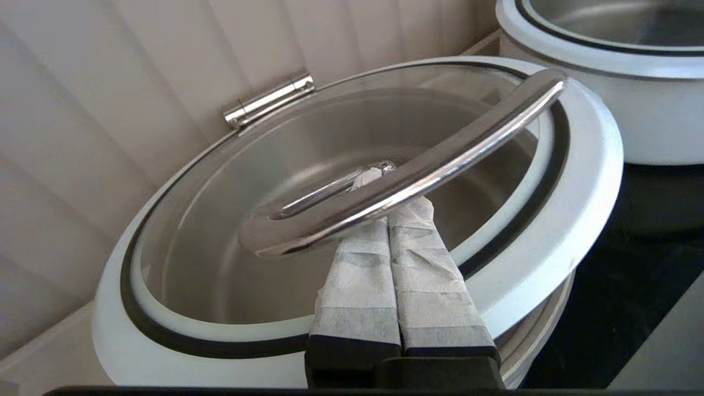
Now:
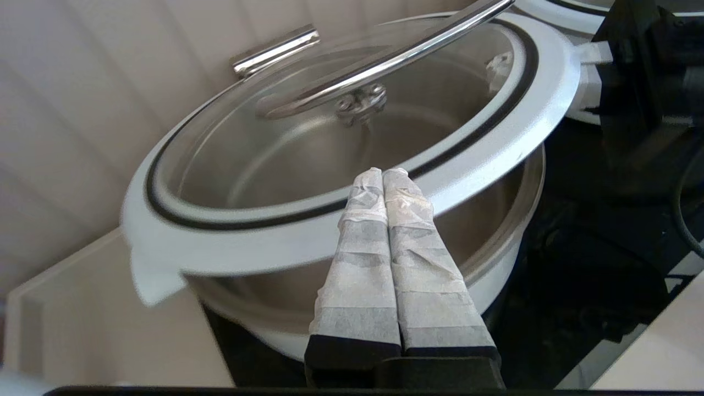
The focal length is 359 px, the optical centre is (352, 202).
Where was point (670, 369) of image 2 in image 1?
out of view
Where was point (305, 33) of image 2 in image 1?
[299, 79]
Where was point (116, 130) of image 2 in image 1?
[99, 190]
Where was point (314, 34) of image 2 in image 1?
[309, 79]
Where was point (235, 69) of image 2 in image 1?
[226, 119]
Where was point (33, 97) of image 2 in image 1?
[6, 164]
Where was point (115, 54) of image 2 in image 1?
[96, 113]
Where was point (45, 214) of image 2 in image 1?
[22, 285]
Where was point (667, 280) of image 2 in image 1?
out of view
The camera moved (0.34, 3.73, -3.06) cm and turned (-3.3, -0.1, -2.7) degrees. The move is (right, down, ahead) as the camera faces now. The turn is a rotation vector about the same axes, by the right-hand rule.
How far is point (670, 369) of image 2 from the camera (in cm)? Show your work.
Same point in image 1: out of view, so can't triangulate
Estimated depth ≈ 26.5 cm
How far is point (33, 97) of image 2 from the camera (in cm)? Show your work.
Same point in image 1: (6, 164)
Lens distortion: small
Corrected for the turn = (6, 164) rotated by (3.3, 0.1, 2.7) degrees = (7, 127)
Parallax in y = 127 - 97 = 30 px
Pixels from centre = 127 - 202 = -75 px
Depth = (focal length * move down - pixels from centre * move ahead) / parallax = (359 * 3.73 - (-75) * (-3.06)) / 30 = (1339.07 - 229.5) / 30 = 1109.57 / 30 = 37.0 cm
